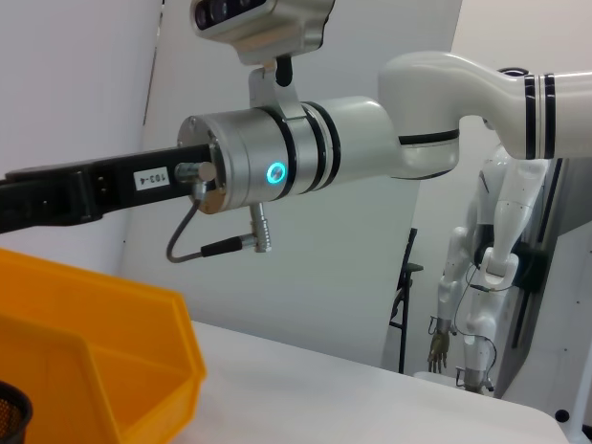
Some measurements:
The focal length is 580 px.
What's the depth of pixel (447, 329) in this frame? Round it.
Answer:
2.4 meters
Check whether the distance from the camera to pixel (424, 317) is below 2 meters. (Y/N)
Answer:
N
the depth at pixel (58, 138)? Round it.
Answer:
0.6 meters
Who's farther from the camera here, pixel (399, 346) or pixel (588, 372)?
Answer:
Pixel (399, 346)
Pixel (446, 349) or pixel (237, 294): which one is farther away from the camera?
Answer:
Pixel (446, 349)
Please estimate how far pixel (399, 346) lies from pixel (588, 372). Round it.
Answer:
0.9 meters
